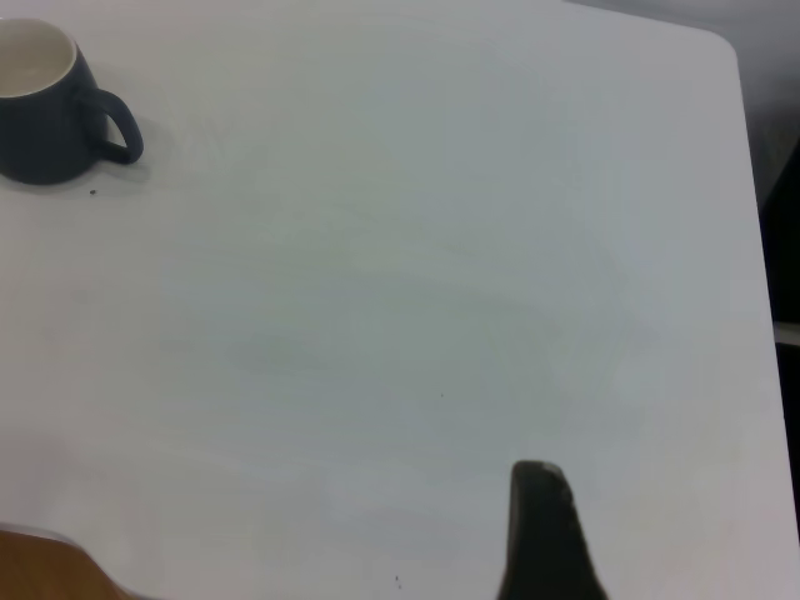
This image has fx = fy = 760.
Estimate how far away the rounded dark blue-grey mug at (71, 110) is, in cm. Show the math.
Real span: about 9.8 cm
Edges: (71, 39), (71, 178)
Span in pixels = 178 - 39 = 139 px
Depth = focal length * real span / span in pixels = 760 * 9.8 / 139 = 53.6 cm
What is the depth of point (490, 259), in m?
0.575
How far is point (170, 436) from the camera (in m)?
0.480
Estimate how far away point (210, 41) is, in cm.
66.2
